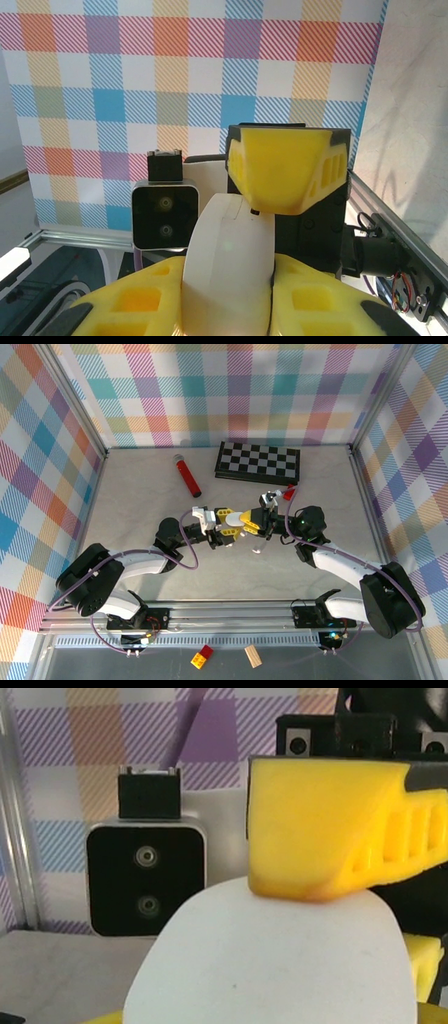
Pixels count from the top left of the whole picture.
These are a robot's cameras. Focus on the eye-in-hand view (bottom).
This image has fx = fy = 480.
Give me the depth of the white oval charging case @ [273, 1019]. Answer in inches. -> That's 2.3in.
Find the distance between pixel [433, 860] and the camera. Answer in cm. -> I'd estimate 11.3cm.
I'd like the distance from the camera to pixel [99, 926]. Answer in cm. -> 17.5cm or so.
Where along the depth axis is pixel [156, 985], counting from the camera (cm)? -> 6.7cm.
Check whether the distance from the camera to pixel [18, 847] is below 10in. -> No
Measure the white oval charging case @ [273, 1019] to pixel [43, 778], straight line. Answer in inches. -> They're about 31.6in apart.
